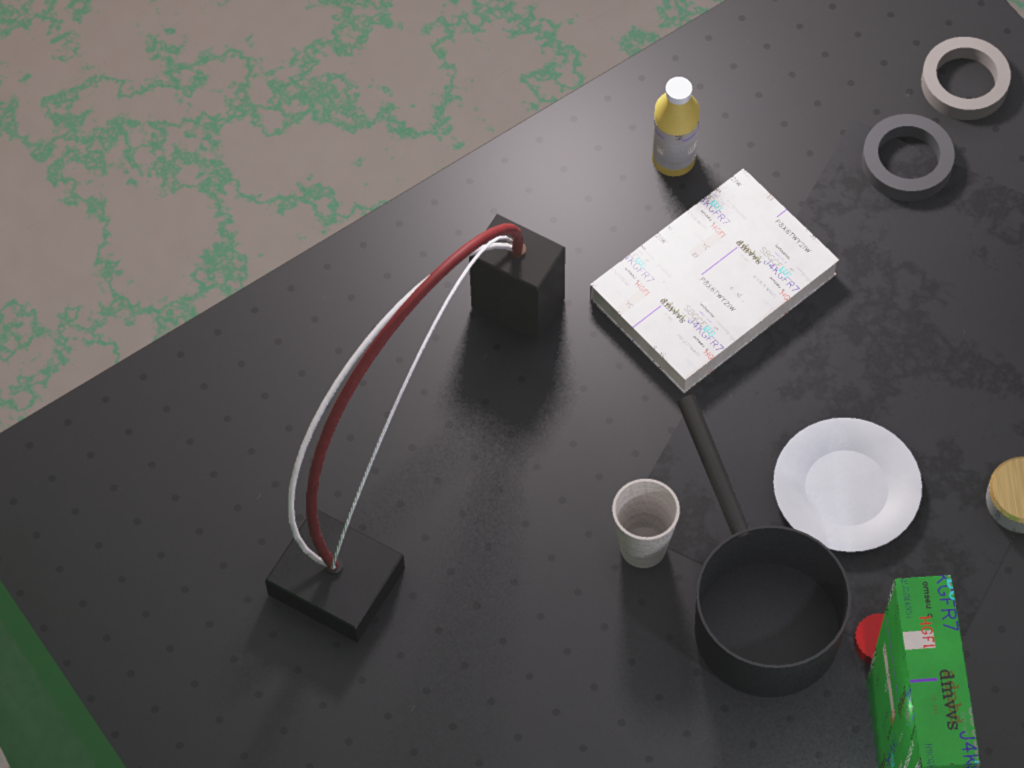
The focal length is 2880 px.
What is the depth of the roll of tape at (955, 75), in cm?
354.2
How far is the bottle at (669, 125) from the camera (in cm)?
341.6
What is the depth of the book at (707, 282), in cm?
354.7
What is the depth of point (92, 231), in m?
4.567
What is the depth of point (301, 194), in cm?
459.4
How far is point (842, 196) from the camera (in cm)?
351.1
